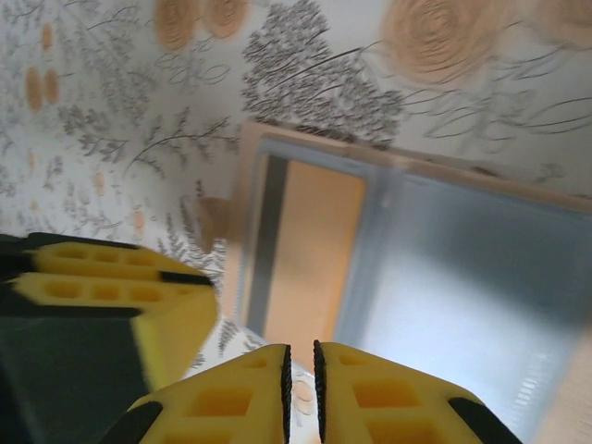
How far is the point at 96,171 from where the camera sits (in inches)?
10.71

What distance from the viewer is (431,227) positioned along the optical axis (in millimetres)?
124

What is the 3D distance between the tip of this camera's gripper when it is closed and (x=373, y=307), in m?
0.06

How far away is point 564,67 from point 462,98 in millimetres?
27

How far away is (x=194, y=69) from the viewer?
0.19m

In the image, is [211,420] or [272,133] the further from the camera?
[272,133]

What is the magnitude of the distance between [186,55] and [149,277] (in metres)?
0.12

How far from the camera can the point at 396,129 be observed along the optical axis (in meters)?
0.13

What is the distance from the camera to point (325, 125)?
0.15m

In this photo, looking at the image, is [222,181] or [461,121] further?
[222,181]

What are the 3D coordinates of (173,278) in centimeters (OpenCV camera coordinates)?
(-4.9, 2.2, 14.0)

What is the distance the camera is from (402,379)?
2.77 inches

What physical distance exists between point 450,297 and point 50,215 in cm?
36.1

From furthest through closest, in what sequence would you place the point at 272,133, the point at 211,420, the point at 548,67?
the point at 272,133 → the point at 548,67 → the point at 211,420

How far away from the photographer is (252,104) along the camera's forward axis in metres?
0.17

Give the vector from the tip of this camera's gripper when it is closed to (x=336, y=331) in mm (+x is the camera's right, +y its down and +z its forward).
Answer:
(15, 12, 64)

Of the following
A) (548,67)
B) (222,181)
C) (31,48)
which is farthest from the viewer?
(31,48)

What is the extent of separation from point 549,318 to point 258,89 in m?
0.14

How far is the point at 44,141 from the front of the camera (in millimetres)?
326

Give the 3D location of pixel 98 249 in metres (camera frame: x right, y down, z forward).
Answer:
(-0.079, 0.011, 0.141)

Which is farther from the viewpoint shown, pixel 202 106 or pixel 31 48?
pixel 31 48

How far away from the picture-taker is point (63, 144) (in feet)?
0.99

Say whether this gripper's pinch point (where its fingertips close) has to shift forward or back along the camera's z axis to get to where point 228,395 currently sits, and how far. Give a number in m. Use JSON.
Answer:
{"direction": "back", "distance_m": 0.022}

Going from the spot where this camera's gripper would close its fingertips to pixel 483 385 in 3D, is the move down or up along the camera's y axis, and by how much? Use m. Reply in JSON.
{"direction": "down", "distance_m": 0.020}

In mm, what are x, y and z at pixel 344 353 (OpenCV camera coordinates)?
(10, 30, 82)

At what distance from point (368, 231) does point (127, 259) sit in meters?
0.10
